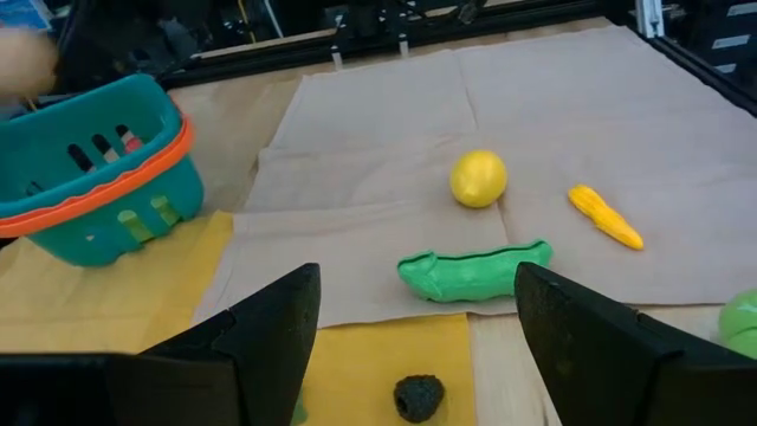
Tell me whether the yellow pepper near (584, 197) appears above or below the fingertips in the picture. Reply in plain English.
The yellow pepper near (584, 197) appears above the fingertips in the picture.
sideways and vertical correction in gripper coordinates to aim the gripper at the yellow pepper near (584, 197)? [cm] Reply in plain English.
Aligning the claw with the yellow pepper near (584, 197) in the gripper's own frame takes 14.0 centimetres right and 2.8 centimetres down.
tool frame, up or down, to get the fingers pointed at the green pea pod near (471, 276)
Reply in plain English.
For pointing at the green pea pod near (471, 276), the required vertical shift in the gripper frame is down.
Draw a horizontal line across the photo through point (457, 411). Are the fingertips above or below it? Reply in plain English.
In the photo, the fingertips are above point (457, 411).
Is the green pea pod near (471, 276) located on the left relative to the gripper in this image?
nope
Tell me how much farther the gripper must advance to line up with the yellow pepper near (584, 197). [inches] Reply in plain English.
The approach-axis offset between the TCP and the yellow pepper near (584, 197) is 6.9 inches.
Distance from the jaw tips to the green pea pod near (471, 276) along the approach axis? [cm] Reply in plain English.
The along-axis distance from the fingertips to the green pea pod near (471, 276) works out to 10.9 centimetres.
